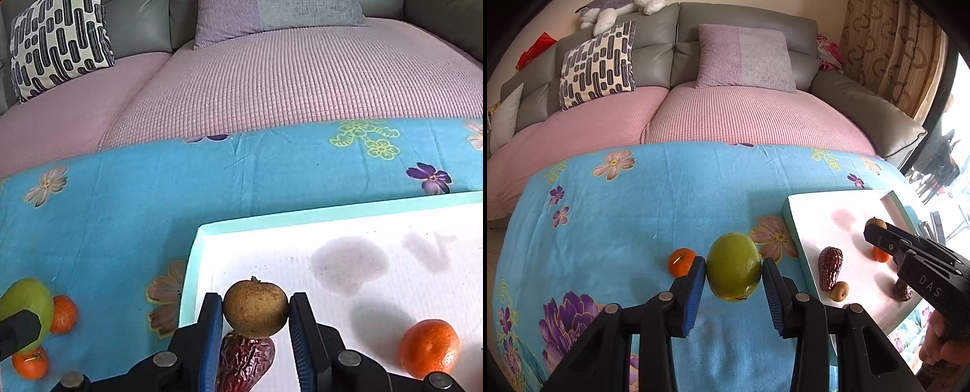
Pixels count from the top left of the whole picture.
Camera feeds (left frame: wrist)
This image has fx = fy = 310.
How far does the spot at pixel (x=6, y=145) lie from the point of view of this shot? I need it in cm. 58.5 cm
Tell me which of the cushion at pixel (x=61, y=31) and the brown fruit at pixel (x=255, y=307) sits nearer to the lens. The brown fruit
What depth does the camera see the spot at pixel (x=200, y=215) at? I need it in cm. 28.9 cm
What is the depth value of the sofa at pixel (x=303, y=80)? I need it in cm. 43.2 cm
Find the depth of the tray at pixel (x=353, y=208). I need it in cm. 22.0 cm
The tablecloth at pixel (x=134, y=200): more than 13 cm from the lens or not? Yes
